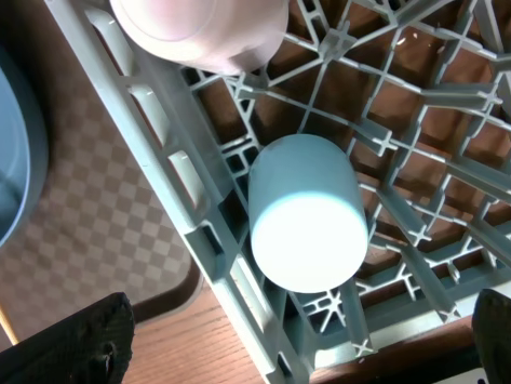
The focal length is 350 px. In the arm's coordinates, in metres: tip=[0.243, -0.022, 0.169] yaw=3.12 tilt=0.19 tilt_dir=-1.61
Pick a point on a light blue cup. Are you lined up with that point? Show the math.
Light blue cup: pixel (309, 227)
Where the gripper would land: (295, 229)
Error right in the picture: about 0.007 m
Error up in the picture: about 0.001 m
Picture right, in the arm's axes = (cos(yaw), sin(yaw)) = (cos(3.12), sin(3.12)) = (-1.000, 0.022)
Picture up, in the arm's axes = (-sin(yaw), cos(yaw)) = (-0.022, -1.000)
Move = error right * picture right + error up * picture up = 0.007 * (-1.000, 0.022) + 0.001 * (-0.022, -1.000) = (-0.007, -0.001) m
Goal = tip + move = (0.243, -0.022) + (-0.007, -0.001) = (0.236, -0.023) m
Distance to move = sqrt((-0.007)^2 + (-0.001)^2) = 0.007 m
Lined up (within 0.02 m)? 0.007 < 0.02, so yes
